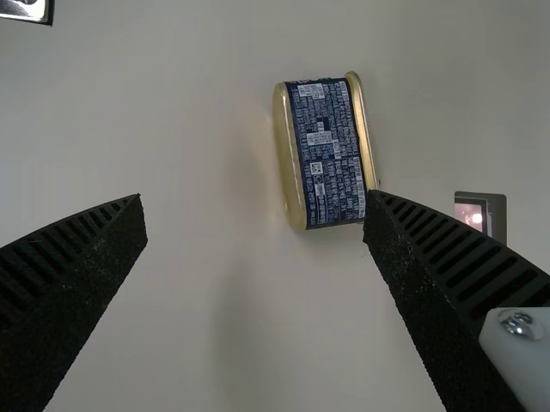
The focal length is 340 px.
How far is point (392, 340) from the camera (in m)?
0.26
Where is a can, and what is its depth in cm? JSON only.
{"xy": [326, 154], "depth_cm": 20.6}
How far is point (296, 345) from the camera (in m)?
0.25
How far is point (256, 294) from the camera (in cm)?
24.7
